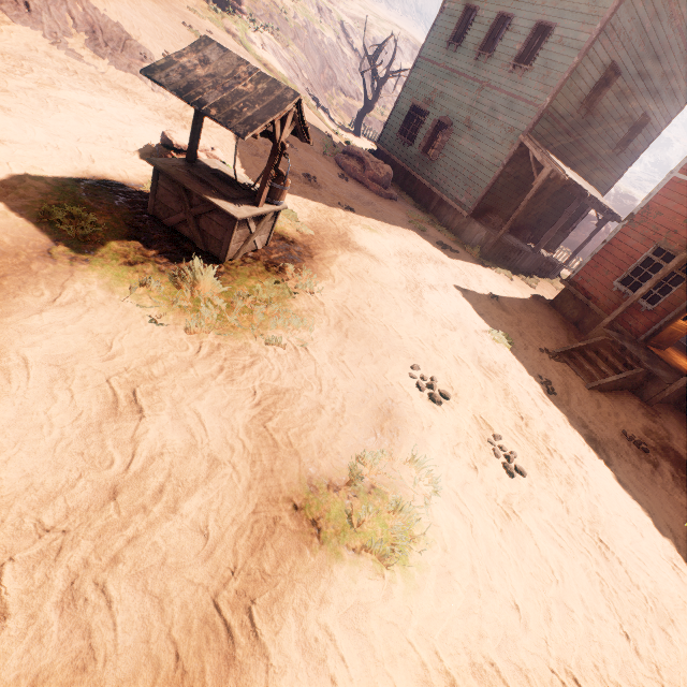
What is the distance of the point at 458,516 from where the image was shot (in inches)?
140

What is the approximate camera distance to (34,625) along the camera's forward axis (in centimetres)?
180

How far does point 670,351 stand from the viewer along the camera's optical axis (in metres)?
11.5

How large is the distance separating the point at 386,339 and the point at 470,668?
3.87 meters

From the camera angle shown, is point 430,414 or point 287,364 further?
point 430,414

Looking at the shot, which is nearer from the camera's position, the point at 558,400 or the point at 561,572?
the point at 561,572

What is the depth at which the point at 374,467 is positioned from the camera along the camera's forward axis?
350 cm

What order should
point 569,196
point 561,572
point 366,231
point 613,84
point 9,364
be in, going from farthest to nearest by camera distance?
point 569,196 → point 613,84 → point 366,231 → point 561,572 → point 9,364

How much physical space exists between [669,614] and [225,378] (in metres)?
5.66

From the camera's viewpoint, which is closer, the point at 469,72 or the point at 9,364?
the point at 9,364

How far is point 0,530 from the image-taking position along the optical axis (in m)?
2.01

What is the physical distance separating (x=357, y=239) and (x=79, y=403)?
281 inches

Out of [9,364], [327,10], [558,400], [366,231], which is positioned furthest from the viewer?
[327,10]

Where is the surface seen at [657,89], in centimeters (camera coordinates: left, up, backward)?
(-1230, 995, -1346)

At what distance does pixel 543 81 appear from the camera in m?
11.9

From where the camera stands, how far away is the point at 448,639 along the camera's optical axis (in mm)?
2621

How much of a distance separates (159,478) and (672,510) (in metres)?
7.73

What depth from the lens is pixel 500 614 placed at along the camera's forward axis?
2957 mm

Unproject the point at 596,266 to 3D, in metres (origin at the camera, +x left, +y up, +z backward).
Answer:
(-8.58, 2.61, -11.66)

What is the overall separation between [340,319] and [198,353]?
2283 mm

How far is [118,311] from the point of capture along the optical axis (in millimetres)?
3613

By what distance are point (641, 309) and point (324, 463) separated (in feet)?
38.8

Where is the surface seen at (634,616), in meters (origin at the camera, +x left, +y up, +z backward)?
(-3.10, -2.90, -3.65)
